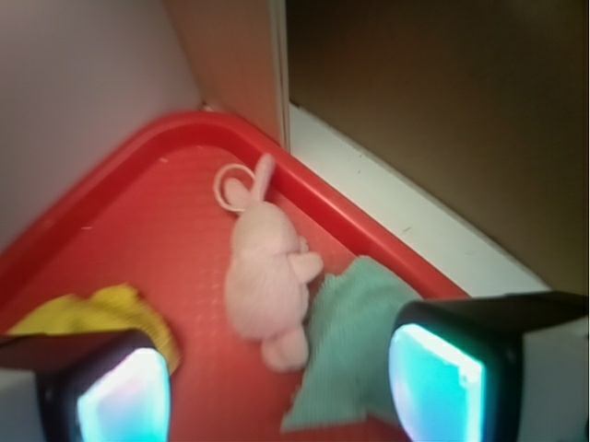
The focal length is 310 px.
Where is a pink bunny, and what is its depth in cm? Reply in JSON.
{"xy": [267, 271], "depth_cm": 13.8}
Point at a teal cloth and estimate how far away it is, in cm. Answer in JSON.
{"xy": [355, 346], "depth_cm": 14.1}
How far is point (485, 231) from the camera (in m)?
0.172
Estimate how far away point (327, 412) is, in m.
0.142
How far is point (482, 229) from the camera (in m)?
0.172
